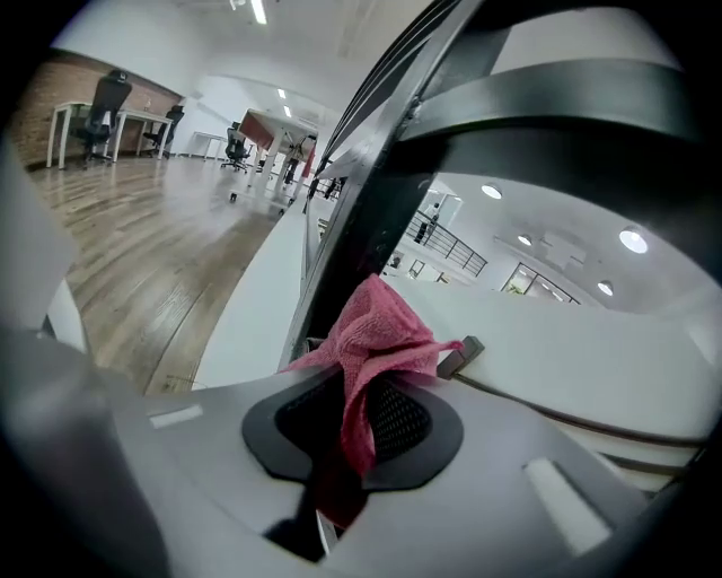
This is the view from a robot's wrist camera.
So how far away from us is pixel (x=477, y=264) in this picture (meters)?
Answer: I'd estimate 5.894 meters.
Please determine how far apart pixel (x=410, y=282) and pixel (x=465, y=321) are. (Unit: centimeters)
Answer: approx 90.8 centimeters
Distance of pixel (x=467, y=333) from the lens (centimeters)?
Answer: 126.1 centimeters from the camera.
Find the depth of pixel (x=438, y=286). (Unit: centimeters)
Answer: Looks like 170.0 centimeters.
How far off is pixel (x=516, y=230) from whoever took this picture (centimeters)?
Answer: The camera is 477.5 centimeters from pixel (x=516, y=230).
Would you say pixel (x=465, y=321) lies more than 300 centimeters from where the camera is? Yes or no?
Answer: No
